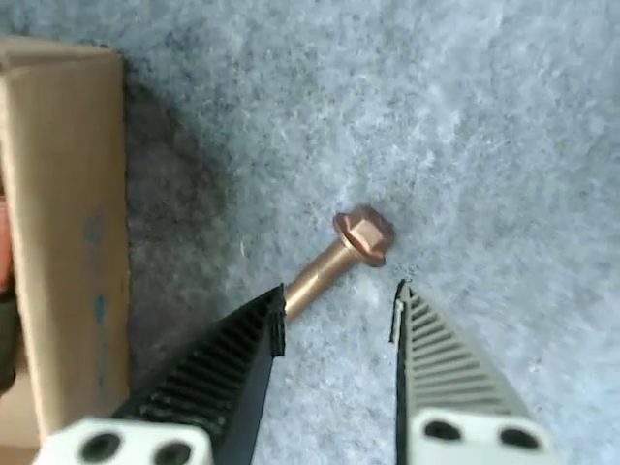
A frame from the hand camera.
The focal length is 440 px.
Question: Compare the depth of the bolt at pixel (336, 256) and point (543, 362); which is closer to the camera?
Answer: The bolt at pixel (336, 256)

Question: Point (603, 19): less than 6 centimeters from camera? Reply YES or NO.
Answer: NO

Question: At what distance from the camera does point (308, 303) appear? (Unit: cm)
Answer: ~14.6 centimeters

